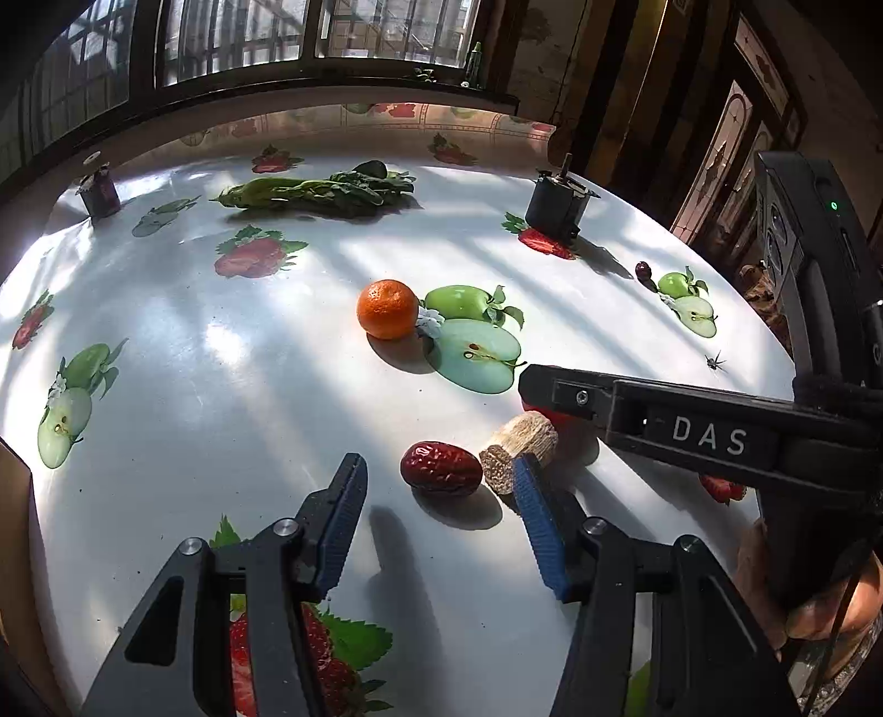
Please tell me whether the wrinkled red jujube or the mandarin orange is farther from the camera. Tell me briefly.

The mandarin orange is the more distant one.

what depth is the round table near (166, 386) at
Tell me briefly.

I'd estimate 13.9 cm.

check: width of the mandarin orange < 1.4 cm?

No.

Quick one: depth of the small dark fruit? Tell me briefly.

29.8 cm or so.

